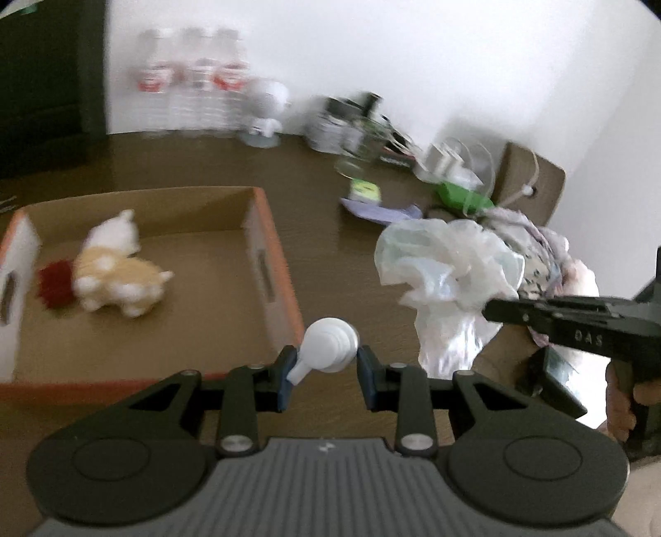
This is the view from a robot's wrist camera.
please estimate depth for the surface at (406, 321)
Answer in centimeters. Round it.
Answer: 40 cm
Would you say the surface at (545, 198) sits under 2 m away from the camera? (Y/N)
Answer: Y
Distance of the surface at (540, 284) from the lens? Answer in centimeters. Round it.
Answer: 48 cm
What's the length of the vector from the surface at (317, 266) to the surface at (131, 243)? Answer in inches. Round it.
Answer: 9 in
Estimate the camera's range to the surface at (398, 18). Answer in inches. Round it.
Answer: 18 in
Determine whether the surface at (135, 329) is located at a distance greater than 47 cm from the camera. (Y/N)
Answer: N
